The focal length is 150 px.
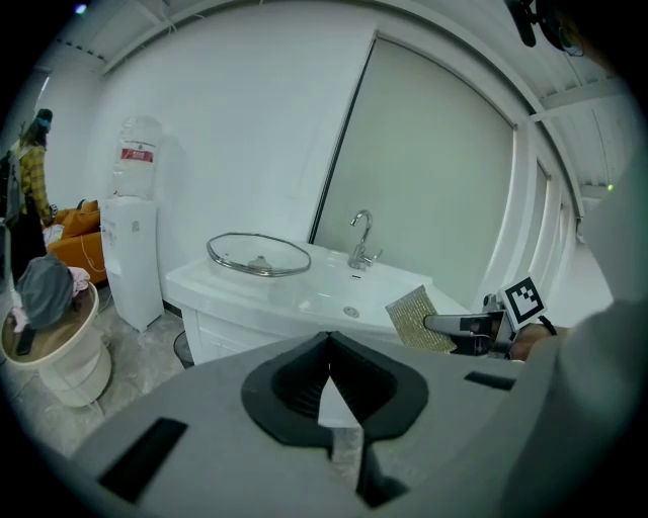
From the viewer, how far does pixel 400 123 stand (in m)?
0.71

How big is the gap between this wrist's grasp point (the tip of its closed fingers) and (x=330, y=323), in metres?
0.18

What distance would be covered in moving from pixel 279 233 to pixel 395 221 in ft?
2.20

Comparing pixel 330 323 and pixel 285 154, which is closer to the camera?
pixel 330 323

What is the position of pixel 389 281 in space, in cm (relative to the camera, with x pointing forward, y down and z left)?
(72.7, 11.7, -32.1)

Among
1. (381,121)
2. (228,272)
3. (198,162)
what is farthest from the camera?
(381,121)

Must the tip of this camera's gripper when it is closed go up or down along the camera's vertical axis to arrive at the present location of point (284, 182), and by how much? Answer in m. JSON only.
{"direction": "up", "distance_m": 0.411}

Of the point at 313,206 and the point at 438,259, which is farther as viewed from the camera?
the point at 438,259

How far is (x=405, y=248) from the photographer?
913 mm

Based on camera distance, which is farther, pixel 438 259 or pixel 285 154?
pixel 438 259

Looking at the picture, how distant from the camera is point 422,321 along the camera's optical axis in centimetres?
22.9

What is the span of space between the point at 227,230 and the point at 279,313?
67.9 centimetres

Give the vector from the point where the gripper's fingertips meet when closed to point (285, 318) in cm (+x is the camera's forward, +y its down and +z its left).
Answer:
(15.5, 5.6, 8.1)

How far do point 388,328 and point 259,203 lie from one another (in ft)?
2.39

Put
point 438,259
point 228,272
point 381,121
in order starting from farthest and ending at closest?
point 438,259 → point 381,121 → point 228,272

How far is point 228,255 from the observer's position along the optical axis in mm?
391

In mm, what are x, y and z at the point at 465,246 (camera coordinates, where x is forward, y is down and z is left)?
(920, -92, -1061)

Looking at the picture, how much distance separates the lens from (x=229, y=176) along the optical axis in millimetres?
651

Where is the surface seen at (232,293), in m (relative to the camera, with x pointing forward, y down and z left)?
(0.266, 0.069, 0.179)

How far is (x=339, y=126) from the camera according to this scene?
60.2cm

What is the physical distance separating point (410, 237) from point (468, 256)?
1.941 ft

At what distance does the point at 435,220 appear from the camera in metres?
0.87

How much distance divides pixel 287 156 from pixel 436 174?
3.033ft

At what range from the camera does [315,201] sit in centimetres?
68.7

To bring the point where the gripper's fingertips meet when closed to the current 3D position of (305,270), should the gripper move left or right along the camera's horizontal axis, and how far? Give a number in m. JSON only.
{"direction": "left", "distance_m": 0.059}

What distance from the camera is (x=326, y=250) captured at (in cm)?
75.6

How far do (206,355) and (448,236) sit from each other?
1.40 metres
